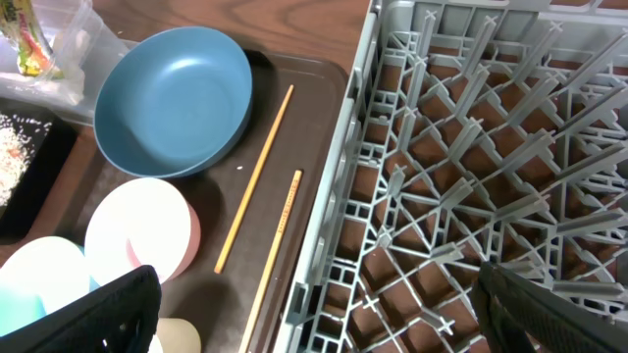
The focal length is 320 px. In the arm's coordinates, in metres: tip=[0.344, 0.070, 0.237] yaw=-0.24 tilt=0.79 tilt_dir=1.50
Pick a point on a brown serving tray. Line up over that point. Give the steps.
Brown serving tray: pixel (208, 298)
Where the gripper would land: (350, 290)
Error right in the image ≈ -0.152 m
Error up in the image ≈ -0.010 m
Image right, in the arm's axes = (cos(yaw), sin(yaw)) = (cos(-0.24), sin(-0.24)) = (0.971, -0.238)
Image up, in the arm's axes = (-sin(yaw), cos(yaw)) = (0.238, 0.971)
Move = error right × image right + error up × image up = -0.152 × (0.971, -0.238) + (-0.010) × (0.238, 0.971) = (-0.150, 0.026) m
Target = tip + move = (0.344, 0.070) + (-0.150, 0.026) = (0.194, 0.096) m
Length of the move = √((-0.150)² + 0.026²) = 0.152 m
Already lined up (within 0.02 m)? 0.152 ≥ 0.02, so no
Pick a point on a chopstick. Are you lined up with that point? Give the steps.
Chopstick: pixel (245, 201)
Where the gripper would land: (350, 290)
Error right in the image ≈ -0.117 m
Error up in the image ≈ 0.095 m
Image right, in the arm's axes = (cos(yaw), sin(yaw)) = (cos(-0.24), sin(-0.24)) = (0.971, -0.238)
Image up, in the arm's axes = (-sin(yaw), cos(yaw)) = (0.238, 0.971)
Move = error right × image right + error up × image up = -0.117 × (0.971, -0.238) + 0.095 × (0.238, 0.971) = (-0.091, 0.120) m
Target = tip + move = (0.344, 0.070) + (-0.091, 0.120) = (0.253, 0.190) m
Length of the move = √((-0.091)² + 0.120²) = 0.151 m
Lined up (within 0.02 m)? 0.151 ≥ 0.02, so no
